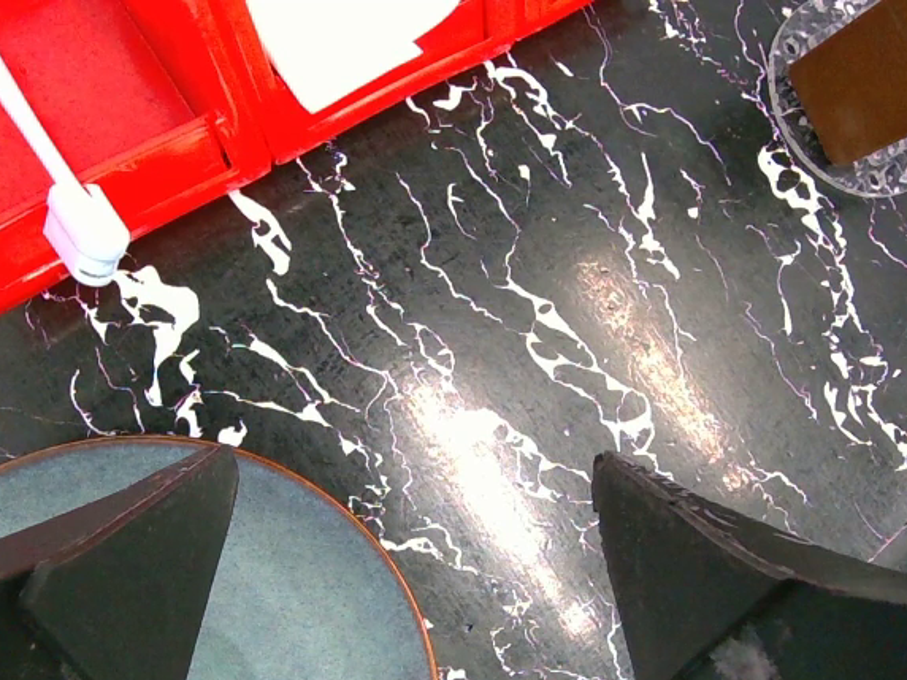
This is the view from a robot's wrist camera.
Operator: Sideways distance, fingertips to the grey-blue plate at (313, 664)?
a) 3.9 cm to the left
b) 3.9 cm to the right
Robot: a) 3.9 cm to the left
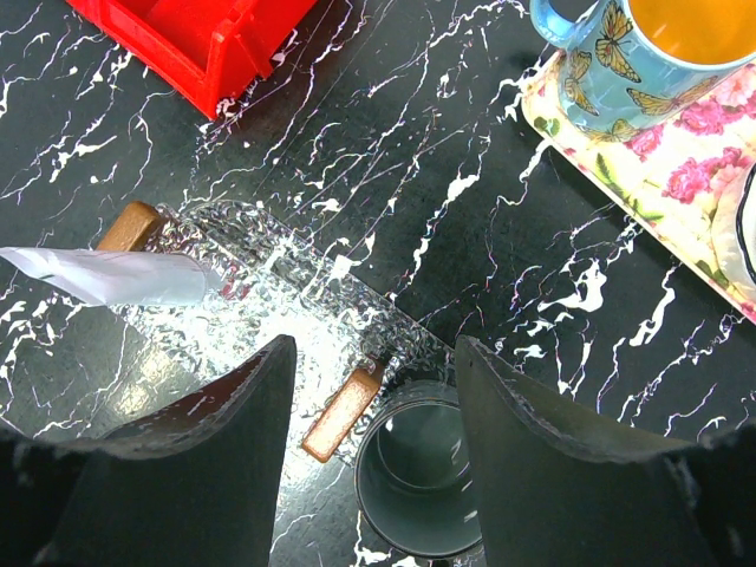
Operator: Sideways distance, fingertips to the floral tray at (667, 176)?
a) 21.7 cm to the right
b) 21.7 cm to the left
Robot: a) 21.7 cm to the right
